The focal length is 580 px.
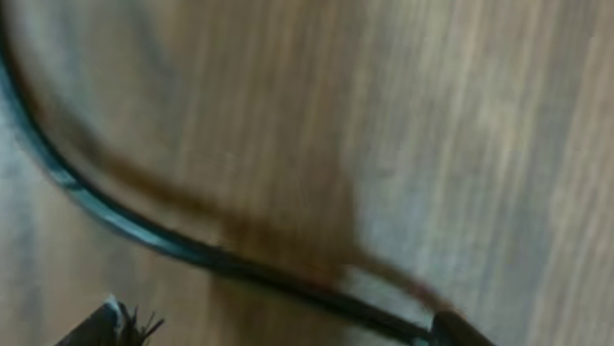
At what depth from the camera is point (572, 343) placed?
145mm

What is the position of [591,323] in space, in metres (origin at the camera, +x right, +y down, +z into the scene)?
(0.069, 0.037, 0.145)

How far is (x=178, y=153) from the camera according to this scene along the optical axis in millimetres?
121

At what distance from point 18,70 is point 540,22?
11.3 centimetres

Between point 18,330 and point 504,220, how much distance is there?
110mm

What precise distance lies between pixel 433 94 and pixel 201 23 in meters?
0.053

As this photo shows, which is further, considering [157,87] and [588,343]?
[588,343]

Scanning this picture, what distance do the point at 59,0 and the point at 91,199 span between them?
0.041m

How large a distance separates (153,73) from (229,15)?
2.0cm

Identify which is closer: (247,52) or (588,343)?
(247,52)

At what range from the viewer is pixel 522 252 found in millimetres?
138

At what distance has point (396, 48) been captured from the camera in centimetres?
12.4

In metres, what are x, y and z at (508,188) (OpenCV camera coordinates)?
(0.046, 0.003, 0.135)

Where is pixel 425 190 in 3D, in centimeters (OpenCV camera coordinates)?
(2.7, 0.4, 13.2)

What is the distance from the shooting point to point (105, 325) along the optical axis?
0.083m

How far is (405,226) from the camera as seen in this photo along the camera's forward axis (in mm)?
132

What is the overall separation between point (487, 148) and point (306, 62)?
0.046 meters

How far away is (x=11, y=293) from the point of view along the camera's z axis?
121mm

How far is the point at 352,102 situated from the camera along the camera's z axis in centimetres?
12.5

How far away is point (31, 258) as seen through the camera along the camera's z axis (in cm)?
12.0

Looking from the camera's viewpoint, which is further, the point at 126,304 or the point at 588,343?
the point at 588,343
